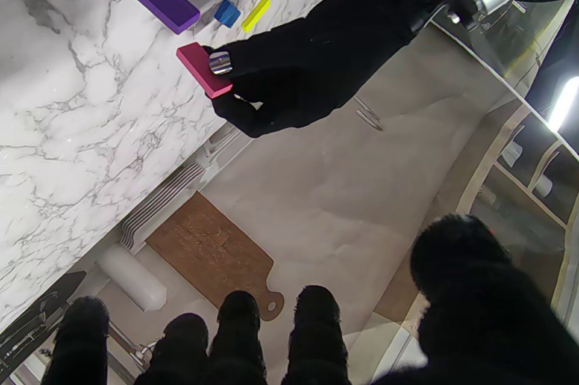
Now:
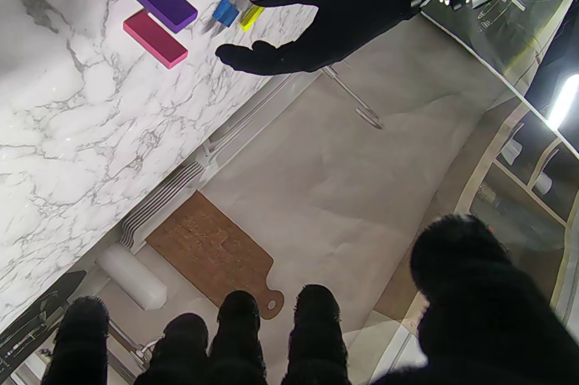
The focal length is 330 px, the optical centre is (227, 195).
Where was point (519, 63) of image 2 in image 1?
[519, 65]
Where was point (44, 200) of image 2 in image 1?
[45, 201]
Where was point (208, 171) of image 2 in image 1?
[209, 172]
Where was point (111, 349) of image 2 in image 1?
[110, 350]
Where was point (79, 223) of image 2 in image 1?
[79, 224]
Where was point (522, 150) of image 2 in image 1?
[522, 152]
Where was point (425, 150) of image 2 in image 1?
[426, 152]
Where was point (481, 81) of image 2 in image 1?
[481, 83]
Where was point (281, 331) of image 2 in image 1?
[281, 332]
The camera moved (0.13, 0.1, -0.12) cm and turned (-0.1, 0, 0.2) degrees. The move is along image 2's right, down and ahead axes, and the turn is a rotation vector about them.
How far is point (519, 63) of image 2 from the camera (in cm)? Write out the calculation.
In image 1: (519, 65)
Lens distortion: small
Without the rotation = (519, 65) rotated by (0.1, 0, -0.2) degrees = (519, 63)
Parallax in x = 519 - 519 = 0 px, too small to triangulate
Depth by eye ≈ 233.1 cm
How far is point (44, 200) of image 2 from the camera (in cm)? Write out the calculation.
In image 1: (45, 201)
Lens distortion: small
Without the rotation = (45, 201) rotated by (0.1, 0, -0.2) degrees = (45, 201)
Parallax in x = 45 - 44 = 1 px, too small to triangulate
Depth by eye ≈ 32.2 cm
